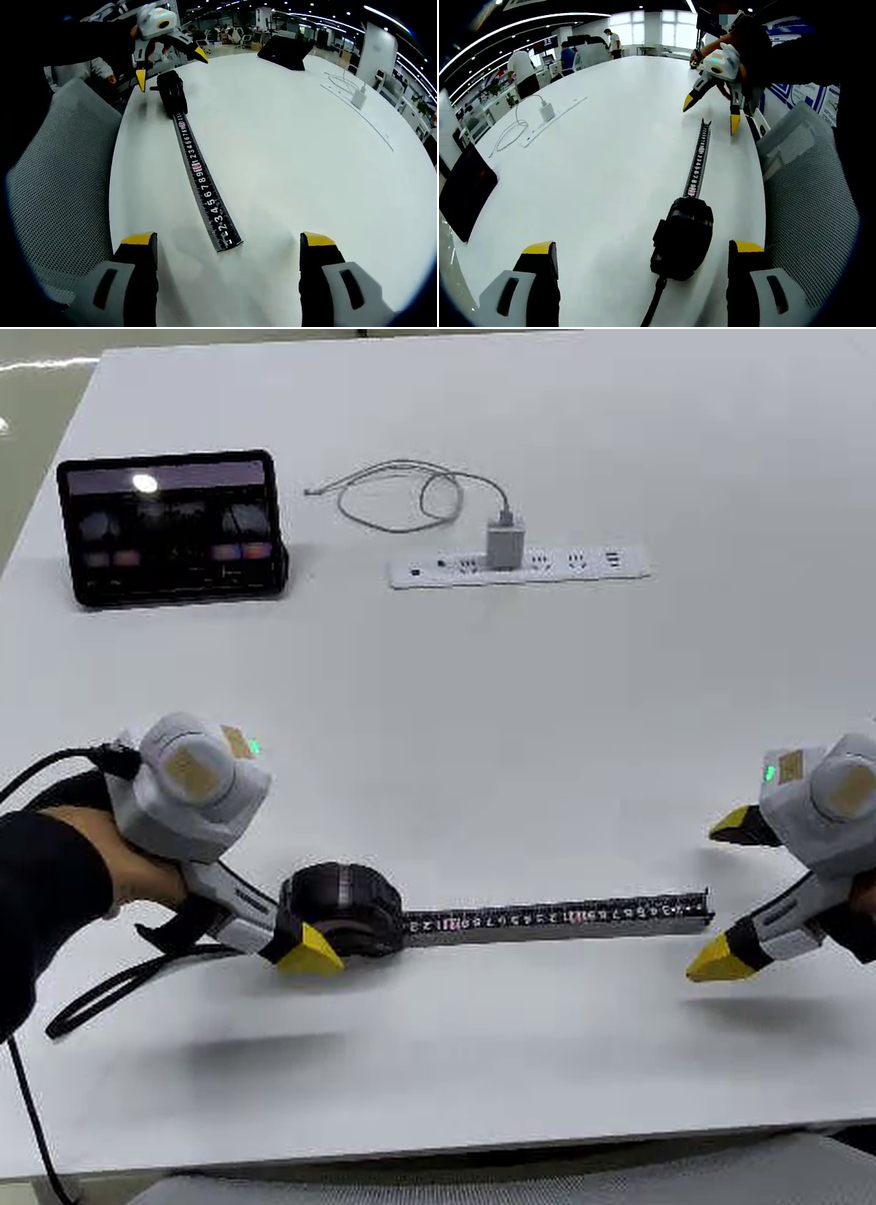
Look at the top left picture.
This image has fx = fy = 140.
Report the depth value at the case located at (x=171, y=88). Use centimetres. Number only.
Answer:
21.7
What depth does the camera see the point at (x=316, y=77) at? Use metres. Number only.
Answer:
0.365
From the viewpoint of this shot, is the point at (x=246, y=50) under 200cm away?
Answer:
Nope
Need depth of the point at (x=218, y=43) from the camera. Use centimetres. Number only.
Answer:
377.4
